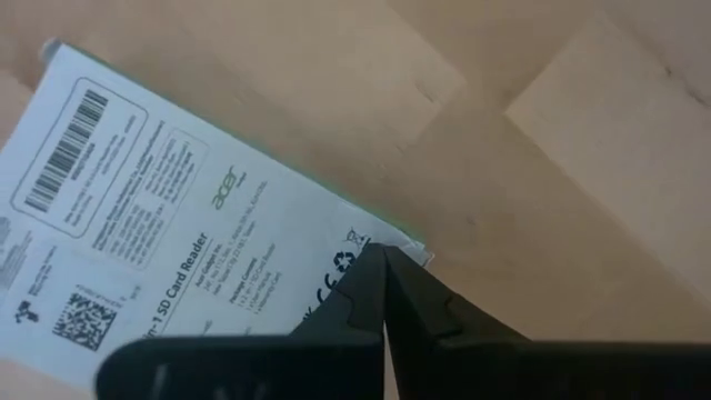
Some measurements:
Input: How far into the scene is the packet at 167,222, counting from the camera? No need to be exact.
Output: roughly 11 centimetres
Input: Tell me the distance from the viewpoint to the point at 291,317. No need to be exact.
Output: roughly 11 centimetres
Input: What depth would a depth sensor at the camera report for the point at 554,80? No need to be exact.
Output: roughly 11 centimetres
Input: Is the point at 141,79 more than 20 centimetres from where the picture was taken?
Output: no
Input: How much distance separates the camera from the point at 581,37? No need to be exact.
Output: roughly 11 centimetres
